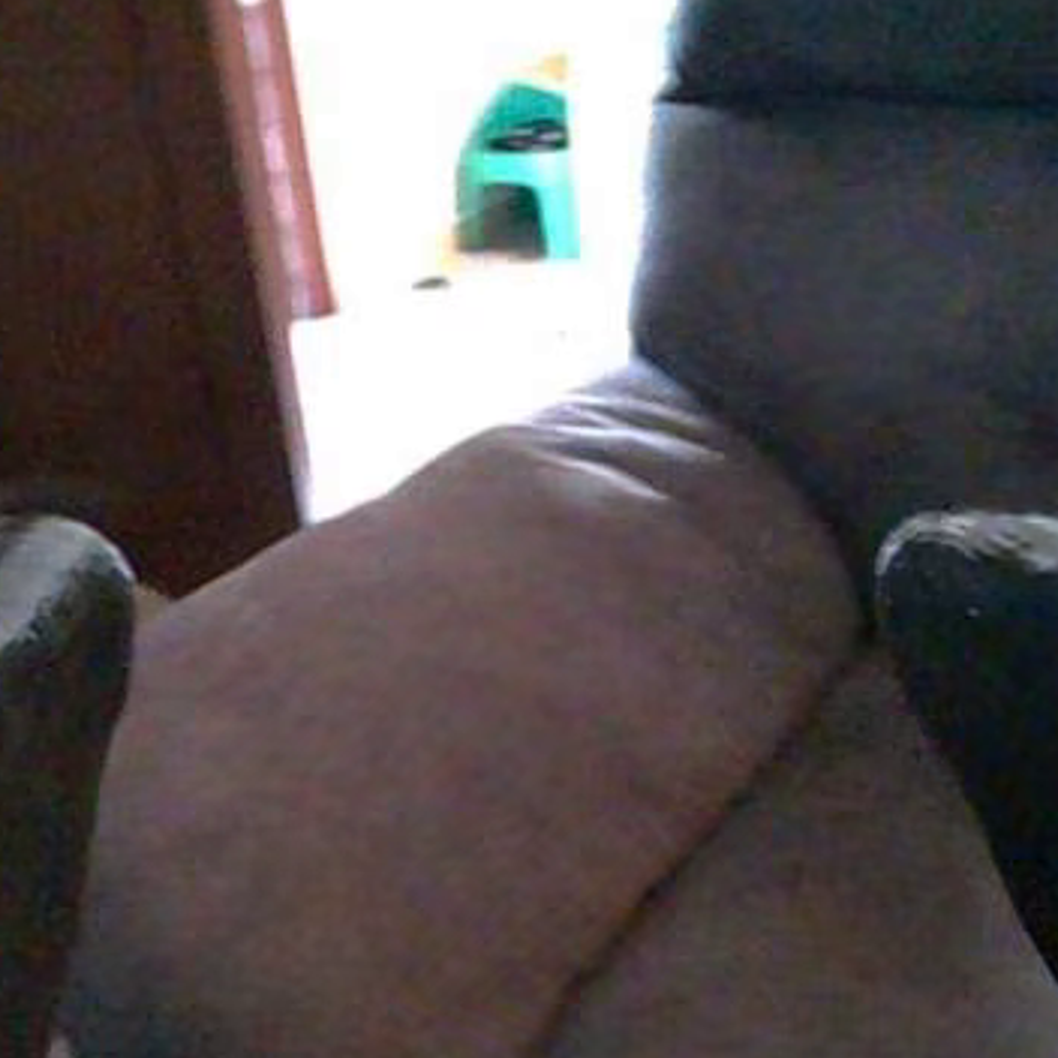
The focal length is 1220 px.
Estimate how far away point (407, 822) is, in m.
0.507
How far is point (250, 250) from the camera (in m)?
1.255
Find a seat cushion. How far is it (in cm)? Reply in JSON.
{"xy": [419, 752], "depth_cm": 53.2}
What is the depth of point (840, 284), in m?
0.736
